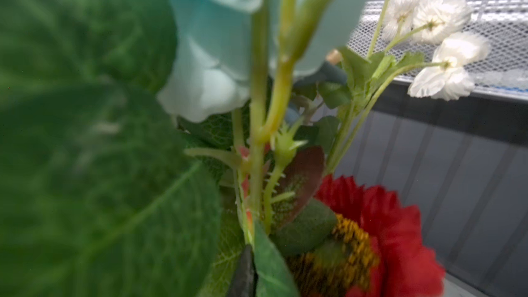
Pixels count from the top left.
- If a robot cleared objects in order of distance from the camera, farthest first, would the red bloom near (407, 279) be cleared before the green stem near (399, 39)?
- no
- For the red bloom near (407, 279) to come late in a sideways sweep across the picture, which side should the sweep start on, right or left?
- left
